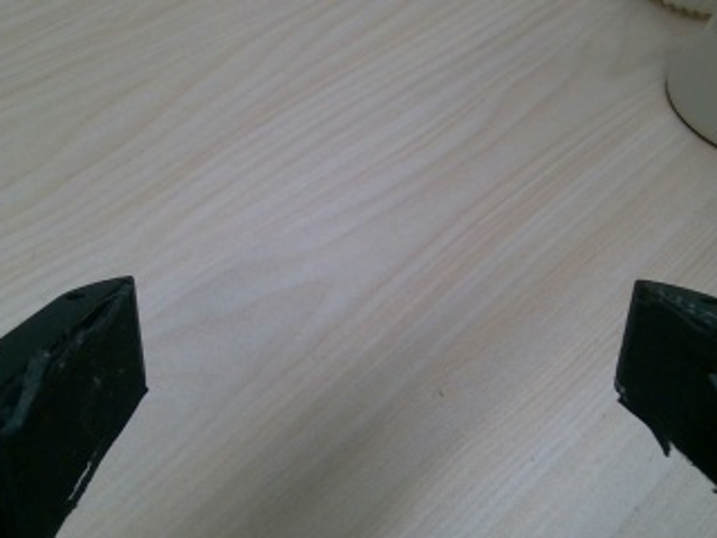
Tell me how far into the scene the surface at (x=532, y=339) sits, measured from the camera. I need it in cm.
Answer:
19.6 cm
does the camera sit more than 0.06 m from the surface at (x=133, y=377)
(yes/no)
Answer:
Yes
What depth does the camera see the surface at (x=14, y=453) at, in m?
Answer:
0.060 m
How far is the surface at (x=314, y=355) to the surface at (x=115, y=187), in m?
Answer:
0.113 m
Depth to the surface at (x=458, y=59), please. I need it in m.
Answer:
0.261 m
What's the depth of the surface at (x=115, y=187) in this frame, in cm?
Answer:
20.4 cm
